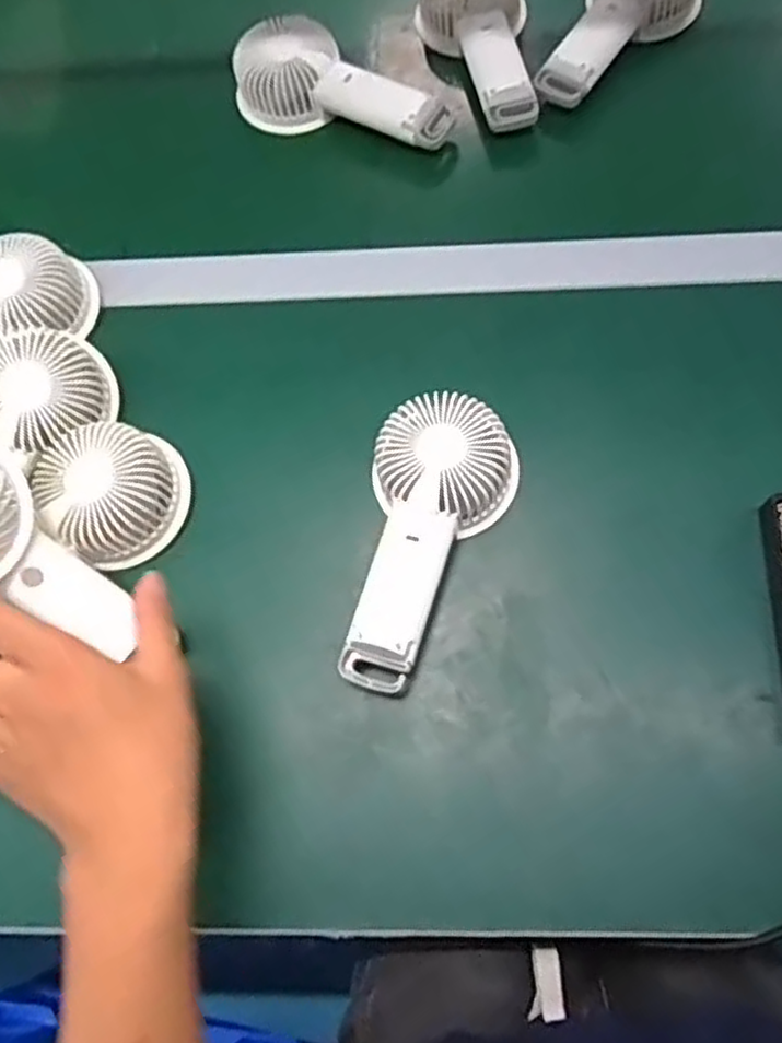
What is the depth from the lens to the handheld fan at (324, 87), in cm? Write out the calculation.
Edges: (235, 90), (452, 111)
Actual size across the view ≈ 16.9 cm
Apparent size = √((452 - 235)² + (111 - 90)²) = 218 px
Focal length ≈ 780 px
Depth = focal length × actual size / apparent size = 780 × 16.9 / 218 = 60.5 cm
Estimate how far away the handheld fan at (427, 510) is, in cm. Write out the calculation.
Edges: (451, 391), (399, 695)
Actual size across the view ≈ 18.4 cm
Apparent size = √((451 - 399)² + (695 - 391)²) = 308 px
Depth = focal length × actual size / apparent size = 780 × 18.4 / 308 = 46.6 cm
